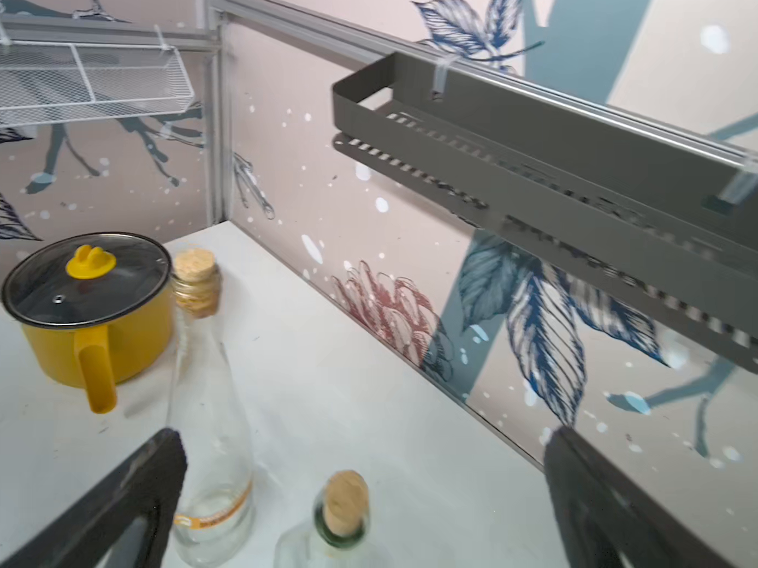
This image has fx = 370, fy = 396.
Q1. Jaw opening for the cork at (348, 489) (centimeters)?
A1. Approx. 2.2 centimeters.

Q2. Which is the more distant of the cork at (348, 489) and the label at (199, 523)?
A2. The label.

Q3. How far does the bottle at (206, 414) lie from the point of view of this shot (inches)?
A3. Approx. 10.1 inches.

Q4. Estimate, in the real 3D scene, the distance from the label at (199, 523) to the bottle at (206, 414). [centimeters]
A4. Approx. 11.4 centimeters.

